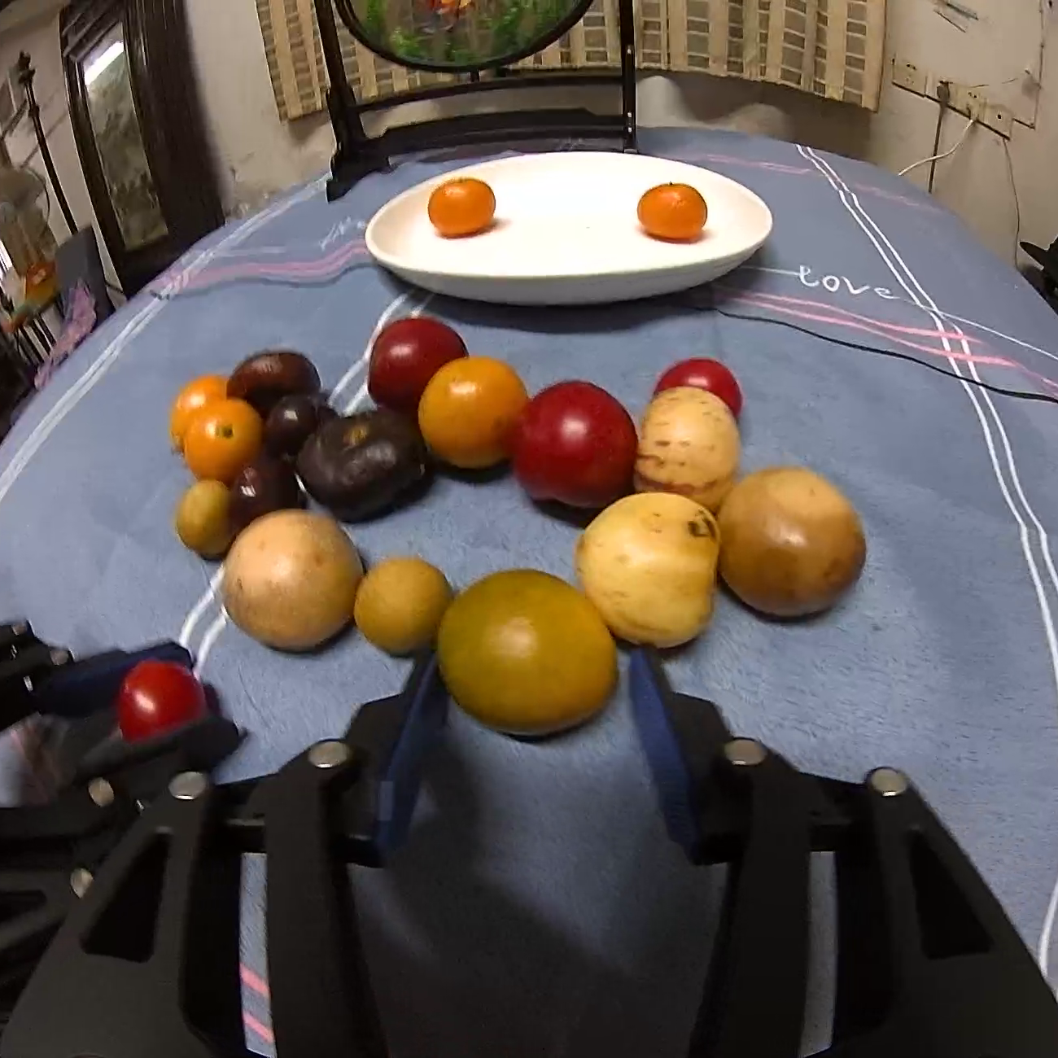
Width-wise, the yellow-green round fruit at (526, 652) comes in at 3.7 centimetres.
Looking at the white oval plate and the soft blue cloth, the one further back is the white oval plate.
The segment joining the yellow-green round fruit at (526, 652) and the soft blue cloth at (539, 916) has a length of 6.4 centimetres.
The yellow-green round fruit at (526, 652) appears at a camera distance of 10.0 centimetres.
